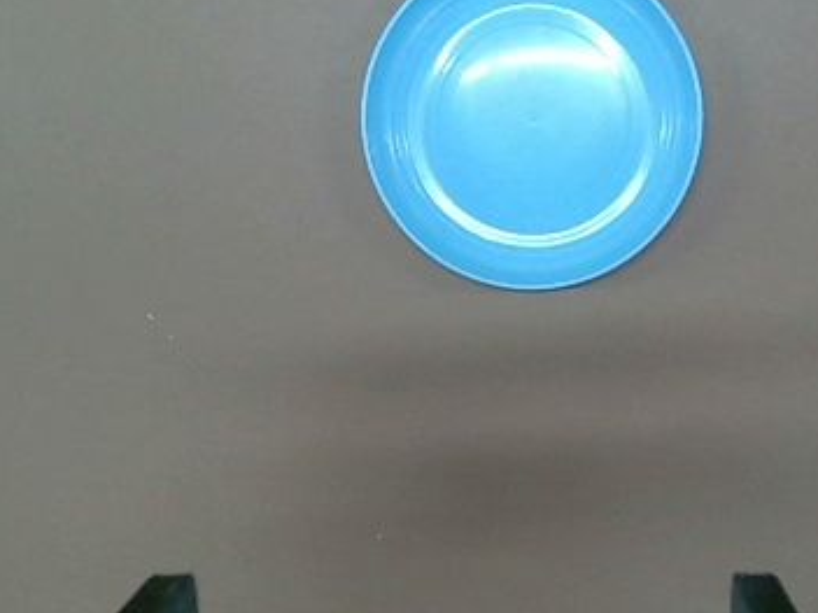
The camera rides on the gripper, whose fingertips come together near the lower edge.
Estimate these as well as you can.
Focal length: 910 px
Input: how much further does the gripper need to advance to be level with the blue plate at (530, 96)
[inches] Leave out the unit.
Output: 15.1
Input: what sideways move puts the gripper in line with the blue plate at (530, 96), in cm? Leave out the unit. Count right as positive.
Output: 1.3
